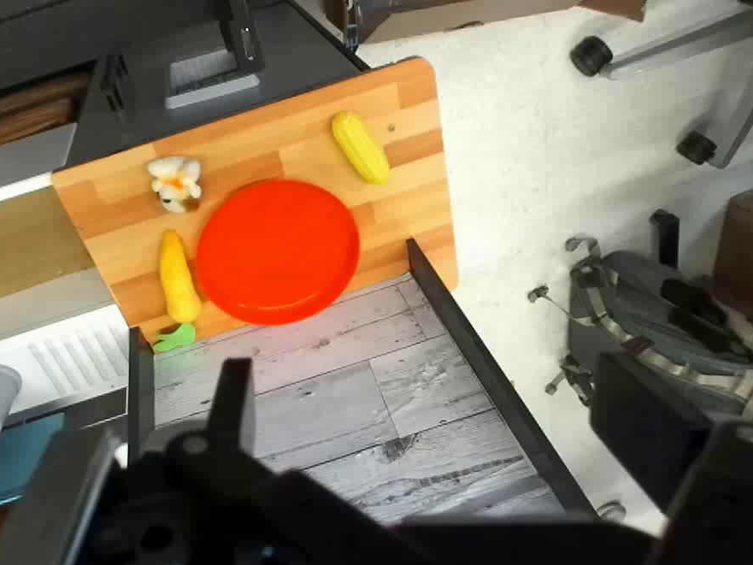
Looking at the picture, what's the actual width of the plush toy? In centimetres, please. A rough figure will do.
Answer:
roughly 5 cm
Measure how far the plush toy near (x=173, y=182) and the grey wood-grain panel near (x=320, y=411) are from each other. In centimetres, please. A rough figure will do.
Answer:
It comes to 27 cm.
